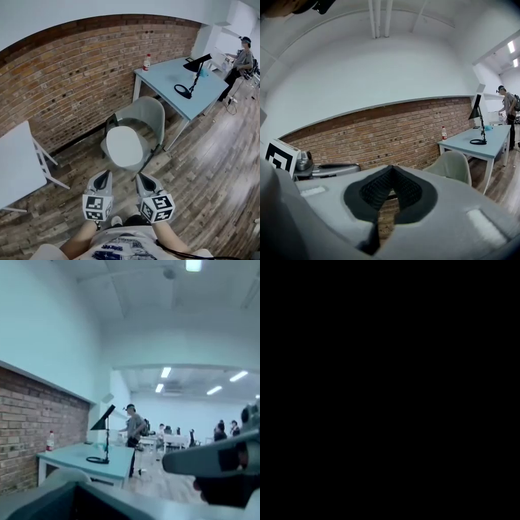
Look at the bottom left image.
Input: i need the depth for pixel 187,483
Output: 97.3 inches.
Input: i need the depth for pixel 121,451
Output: 61.7 inches.
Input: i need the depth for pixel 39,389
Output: 39.1 inches.
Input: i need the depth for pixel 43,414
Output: 40.6 inches.
